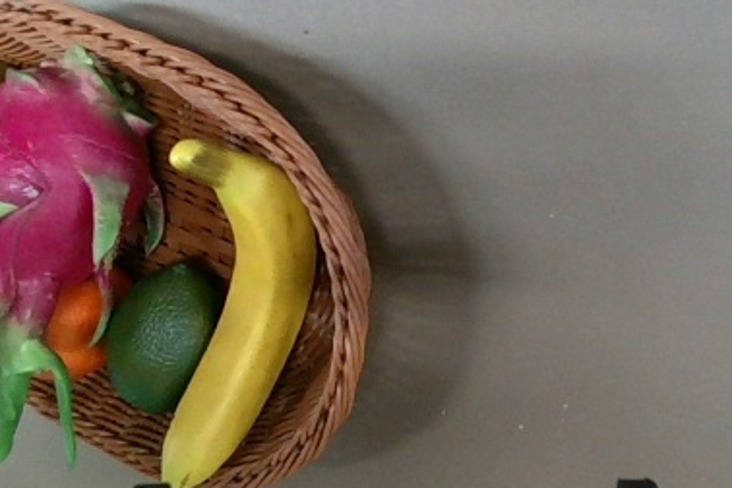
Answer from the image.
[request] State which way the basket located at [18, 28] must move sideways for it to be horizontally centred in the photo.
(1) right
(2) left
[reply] 1
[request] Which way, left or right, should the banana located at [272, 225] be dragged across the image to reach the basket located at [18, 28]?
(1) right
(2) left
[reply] 2
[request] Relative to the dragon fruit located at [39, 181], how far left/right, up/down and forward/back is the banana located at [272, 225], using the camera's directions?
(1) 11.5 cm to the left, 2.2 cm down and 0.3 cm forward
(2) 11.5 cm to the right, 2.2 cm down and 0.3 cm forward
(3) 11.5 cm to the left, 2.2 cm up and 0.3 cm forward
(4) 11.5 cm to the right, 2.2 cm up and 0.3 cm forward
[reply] 2
